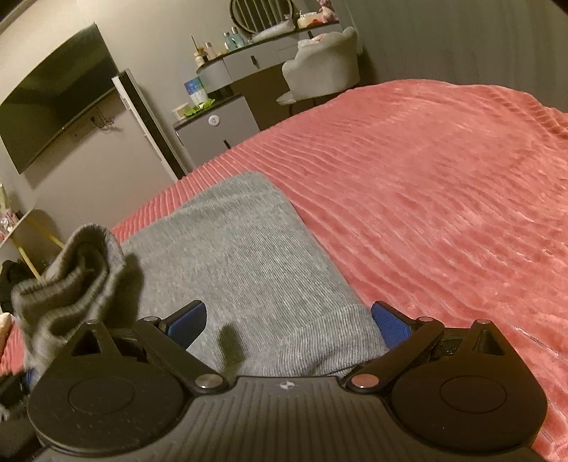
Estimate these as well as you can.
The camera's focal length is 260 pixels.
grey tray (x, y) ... not found
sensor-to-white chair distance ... 41.4 inches
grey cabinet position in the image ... column 216, row 131
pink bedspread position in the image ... column 444, row 185
